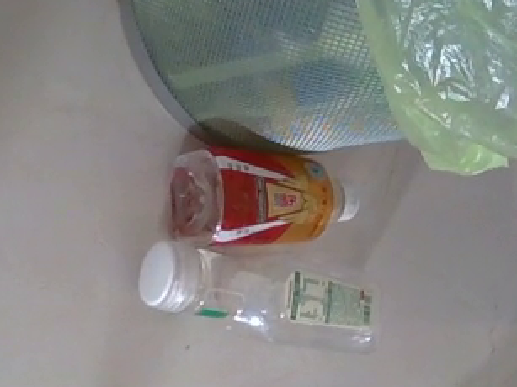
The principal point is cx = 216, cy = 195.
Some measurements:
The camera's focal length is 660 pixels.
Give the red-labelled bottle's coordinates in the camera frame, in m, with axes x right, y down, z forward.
[0.010, 0.000, 0.380]
